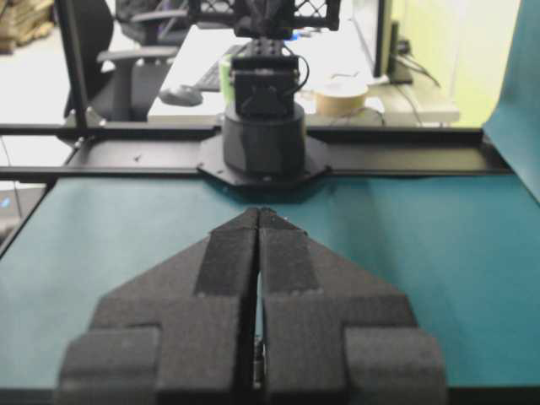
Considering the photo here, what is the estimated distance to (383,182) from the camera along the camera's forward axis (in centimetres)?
74.5

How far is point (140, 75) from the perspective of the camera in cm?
195.6

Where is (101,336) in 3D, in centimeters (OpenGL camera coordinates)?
(-2.4, -1.8, -8.0)

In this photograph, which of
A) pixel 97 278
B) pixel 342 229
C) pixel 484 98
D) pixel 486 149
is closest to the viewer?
pixel 97 278

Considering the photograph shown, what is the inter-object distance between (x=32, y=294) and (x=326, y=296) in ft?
1.685

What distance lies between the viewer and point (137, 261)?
0.590m

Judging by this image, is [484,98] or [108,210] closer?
[108,210]

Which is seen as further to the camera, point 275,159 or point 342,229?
point 275,159

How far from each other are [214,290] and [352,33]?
5.407 feet

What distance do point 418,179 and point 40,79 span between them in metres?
2.827

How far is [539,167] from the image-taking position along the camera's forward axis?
696 mm

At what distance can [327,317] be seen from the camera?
0.276ft

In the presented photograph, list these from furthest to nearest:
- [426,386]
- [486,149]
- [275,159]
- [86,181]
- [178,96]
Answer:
1. [178,96]
2. [486,149]
3. [86,181]
4. [275,159]
5. [426,386]

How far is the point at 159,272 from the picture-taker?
0.339 feet

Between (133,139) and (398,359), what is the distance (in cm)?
83.8

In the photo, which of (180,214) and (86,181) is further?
(86,181)

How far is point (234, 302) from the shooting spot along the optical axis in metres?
0.093

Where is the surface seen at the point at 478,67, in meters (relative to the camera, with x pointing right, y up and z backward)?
(0.664, 0.450, -1.715)

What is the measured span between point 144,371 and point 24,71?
3.535m

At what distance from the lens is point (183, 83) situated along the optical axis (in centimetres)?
124.1

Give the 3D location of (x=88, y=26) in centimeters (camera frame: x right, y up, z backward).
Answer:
(-61.6, 63.6, -189.0)

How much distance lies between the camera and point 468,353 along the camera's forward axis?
469 millimetres
